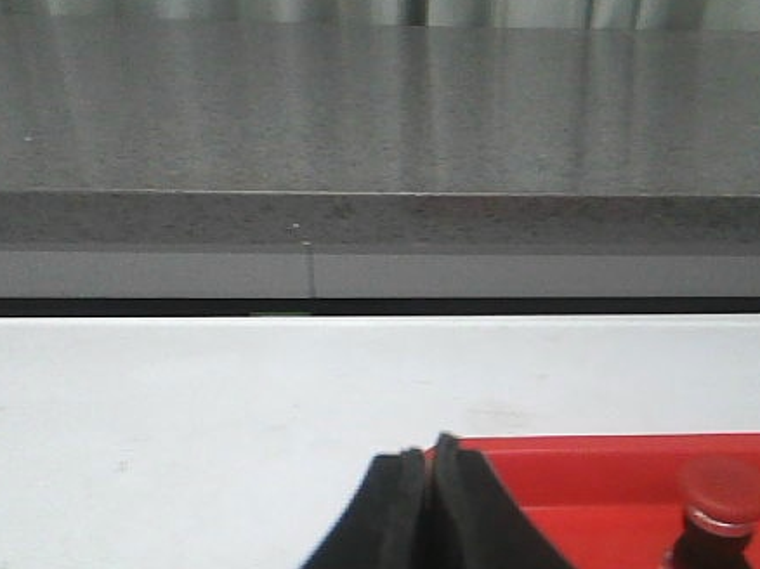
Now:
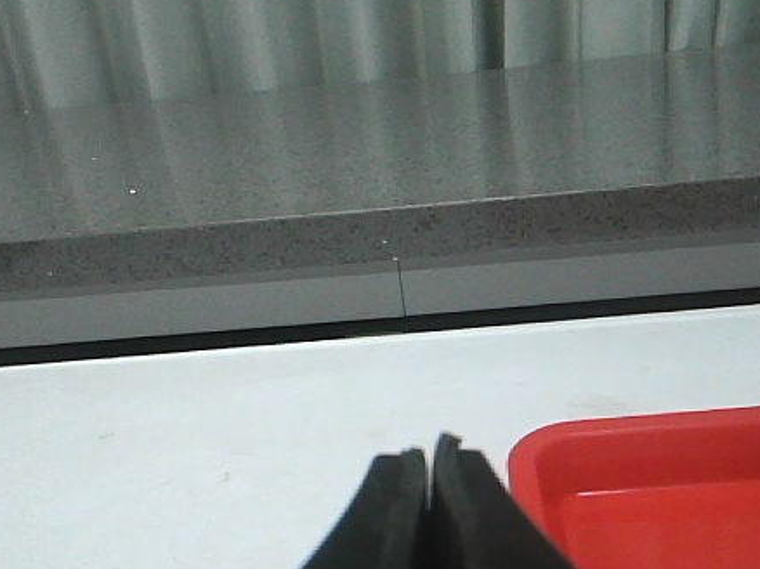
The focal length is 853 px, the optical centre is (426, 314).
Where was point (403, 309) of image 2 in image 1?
[310, 291]
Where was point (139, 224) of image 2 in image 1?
[35, 183]
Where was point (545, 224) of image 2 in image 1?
[459, 223]
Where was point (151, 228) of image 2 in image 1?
[49, 189]
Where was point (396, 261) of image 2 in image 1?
[306, 244]
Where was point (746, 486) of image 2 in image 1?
[626, 509]
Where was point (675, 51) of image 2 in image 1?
[597, 29]
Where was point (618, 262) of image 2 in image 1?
[526, 265]
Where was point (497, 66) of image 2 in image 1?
[420, 23]
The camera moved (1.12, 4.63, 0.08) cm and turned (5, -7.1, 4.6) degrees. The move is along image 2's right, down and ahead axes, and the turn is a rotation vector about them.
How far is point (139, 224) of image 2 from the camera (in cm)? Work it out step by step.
Match in image 1: (35, 183)
Lens distortion: small
Without the rotation = (35, 183) rotated by (-5, 7.1, -4.6) degrees = (153, 289)
Parallax in y = 289 - 224 = 65 px
Pixels from centre = 289 - 314 = -25 px
Depth = (focal length * move down - pixels from centre * move ahead) / parallax = (853 * 4.63 - (-25) * 0.08) / 65 = (3949.39 - (-2)) / 65 = 3951.39 / 65 = 60.8 cm
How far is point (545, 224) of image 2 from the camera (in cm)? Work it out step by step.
Match in image 1: (459, 223)
Lens distortion: small
Without the rotation = (459, 223) rotated by (-5, 7.1, -4.6) degrees = (561, 291)
Parallax in y = 291 - 224 = 67 px
Pixels from centre = 291 - 314 = -23 px
Depth = (focal length * move down - pixels from centre * move ahead) / parallax = (853 * 4.63 - (-23) * 0.08) / 67 = (3949.39 - (-1.84)) / 67 = 3951.23 / 67 = 59.0 cm
